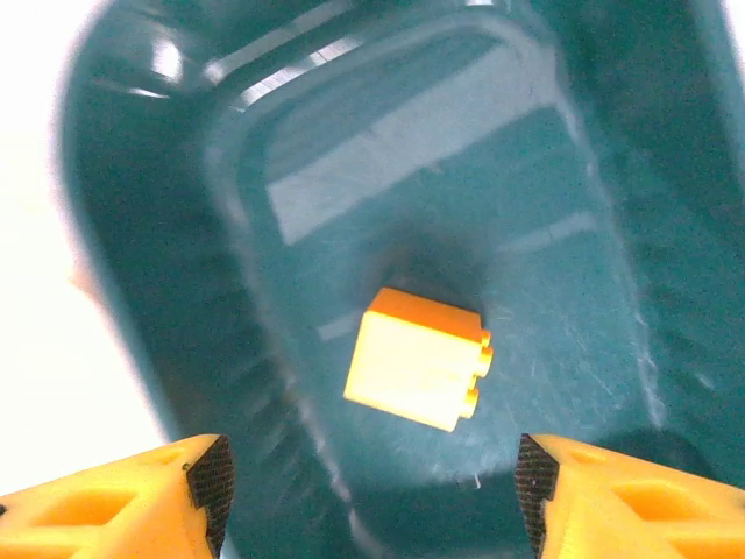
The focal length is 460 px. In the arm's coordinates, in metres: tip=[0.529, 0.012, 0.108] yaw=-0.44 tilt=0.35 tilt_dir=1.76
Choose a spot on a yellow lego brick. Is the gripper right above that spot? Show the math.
Yellow lego brick: at (423, 352)
Going straight down, the gripper lands at: (411, 363)
Gap right in the image ≈ 0.004 m
Gap up in the image ≈ 0.004 m
Image right, in the arm's axes = (cos(yaw), sin(yaw)) = (cos(-0.44), sin(-0.44)) = (0.905, -0.426)
Image up, in the arm's axes = (-sin(yaw), cos(yaw)) = (0.426, 0.905)
Move = gap right · image right + gap up · image up = 0.004 · (0.905, -0.426) + 0.004 · (0.426, 0.905) = (0.005, 0.002) m
Goal = tip + move = (0.529, 0.012) + (0.005, 0.002) = (0.534, 0.014) m
Length of the move = √(0.005² + 0.002²) = 0.005 m
Lined up (within 0.02 m)? 0.005 < 0.02, so yes
